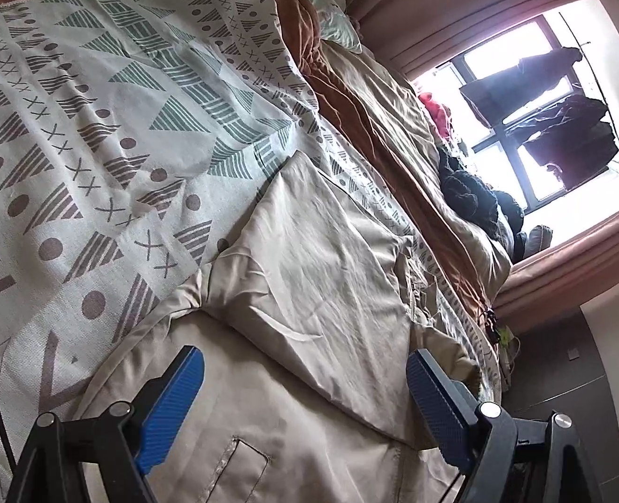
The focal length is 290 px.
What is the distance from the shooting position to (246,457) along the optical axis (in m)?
0.143

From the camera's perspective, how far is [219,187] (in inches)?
9.88

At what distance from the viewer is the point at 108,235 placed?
14.6 centimetres

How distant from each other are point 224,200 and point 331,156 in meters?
0.304

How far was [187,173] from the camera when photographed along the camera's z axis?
0.227 meters

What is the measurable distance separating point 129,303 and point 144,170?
0.112 meters

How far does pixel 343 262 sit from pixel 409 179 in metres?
0.474

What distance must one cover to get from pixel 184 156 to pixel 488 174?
247.0cm

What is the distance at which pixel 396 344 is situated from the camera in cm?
37.1

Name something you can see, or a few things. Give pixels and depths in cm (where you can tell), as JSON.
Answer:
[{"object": "window", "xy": [534, 106]}, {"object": "beige jacket", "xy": [304, 479], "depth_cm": 15.8}, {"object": "welt pocket", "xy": [229, 484], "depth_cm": 12.5}, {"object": "patterned bedspread", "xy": [68, 150], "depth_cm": 14.7}, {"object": "folded sleeve panel", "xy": [318, 273], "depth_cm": 30.7}]

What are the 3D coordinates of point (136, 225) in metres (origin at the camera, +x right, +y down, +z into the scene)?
(-0.112, -0.019, 0.164)

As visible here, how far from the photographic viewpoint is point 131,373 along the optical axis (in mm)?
118

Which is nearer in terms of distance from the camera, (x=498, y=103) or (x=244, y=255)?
(x=244, y=255)

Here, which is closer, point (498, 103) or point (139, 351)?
point (139, 351)

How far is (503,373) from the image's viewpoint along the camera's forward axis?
1369mm

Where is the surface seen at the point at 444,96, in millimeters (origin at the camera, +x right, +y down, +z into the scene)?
(1015, -1178, 1782)

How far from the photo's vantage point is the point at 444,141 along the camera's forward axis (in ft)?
4.456

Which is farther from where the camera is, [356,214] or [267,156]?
[356,214]
